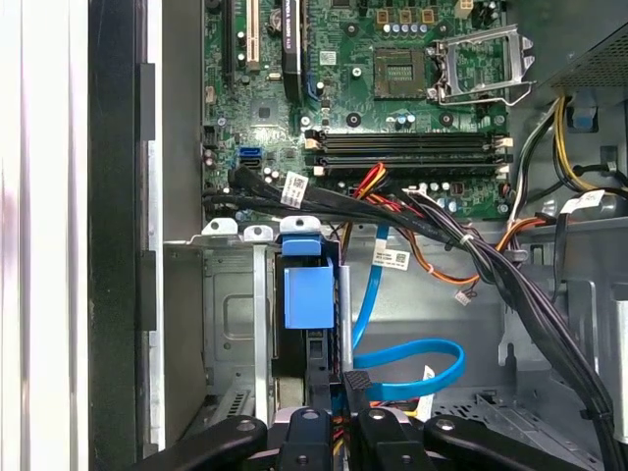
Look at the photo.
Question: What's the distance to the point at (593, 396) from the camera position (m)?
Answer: 0.190 meters

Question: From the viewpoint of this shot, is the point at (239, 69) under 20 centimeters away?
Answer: No

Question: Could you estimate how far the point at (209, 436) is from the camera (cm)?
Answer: 10.2 centimeters

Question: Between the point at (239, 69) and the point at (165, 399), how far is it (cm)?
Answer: 25.3 centimeters

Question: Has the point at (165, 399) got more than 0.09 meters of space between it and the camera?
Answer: Yes

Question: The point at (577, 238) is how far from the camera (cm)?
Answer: 23.3 centimeters

